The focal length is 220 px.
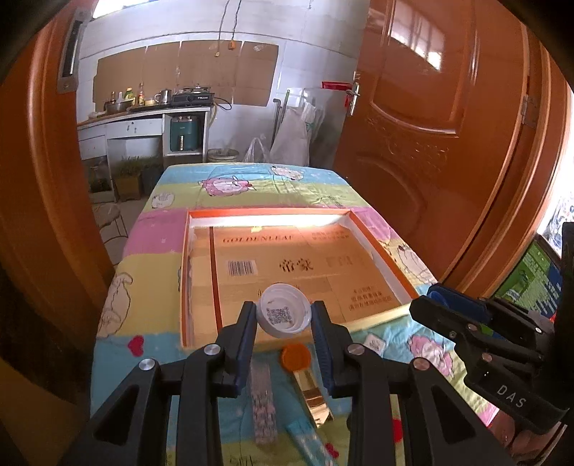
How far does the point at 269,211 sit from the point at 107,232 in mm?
1441

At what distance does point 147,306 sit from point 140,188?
5.746ft

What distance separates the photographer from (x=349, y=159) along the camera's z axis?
0.994 meters

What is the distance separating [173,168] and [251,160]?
0.810 metres

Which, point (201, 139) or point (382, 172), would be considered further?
point (201, 139)

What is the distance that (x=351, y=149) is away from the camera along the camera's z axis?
38.24 inches

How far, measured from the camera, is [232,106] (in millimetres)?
1653

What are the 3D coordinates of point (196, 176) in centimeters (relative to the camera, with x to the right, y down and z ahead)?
(-22.5, -18.8, 50.8)

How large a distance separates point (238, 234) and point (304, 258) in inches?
4.37

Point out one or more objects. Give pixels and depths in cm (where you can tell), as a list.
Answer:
- gold bar (313,393): 17.0 cm
- pale blue packet (312,443)
- clear patterned strip (263,405)
- white cap (284,314): 11.4 cm
- orange cap (296,357): 20.1 cm
- shallow cardboard box (186,258): 26.6 cm

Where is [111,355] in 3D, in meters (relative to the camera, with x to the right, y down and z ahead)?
(-0.183, 0.111, 0.159)

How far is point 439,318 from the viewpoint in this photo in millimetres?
111

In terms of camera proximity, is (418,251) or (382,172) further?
(382,172)

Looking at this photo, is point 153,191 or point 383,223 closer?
point 153,191

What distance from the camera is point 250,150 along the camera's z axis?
49.03 inches

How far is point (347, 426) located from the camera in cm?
15.6

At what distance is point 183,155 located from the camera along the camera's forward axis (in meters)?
1.474

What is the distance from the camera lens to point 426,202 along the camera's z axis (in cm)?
61.2
